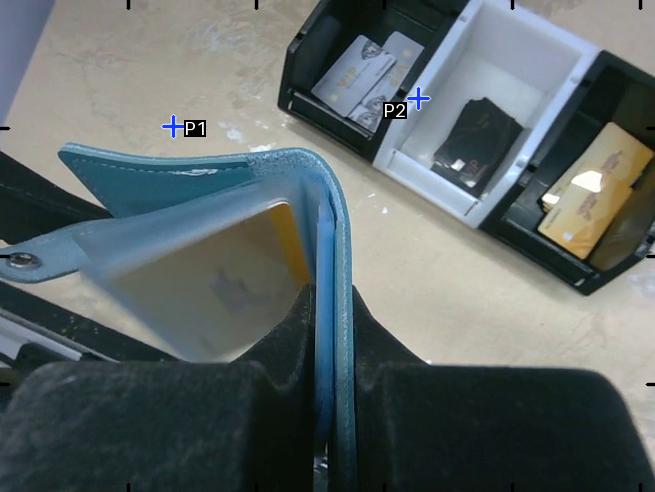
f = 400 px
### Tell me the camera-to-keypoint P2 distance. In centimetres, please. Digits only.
36

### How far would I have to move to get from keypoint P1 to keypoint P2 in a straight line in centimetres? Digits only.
29

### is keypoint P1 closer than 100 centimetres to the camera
yep

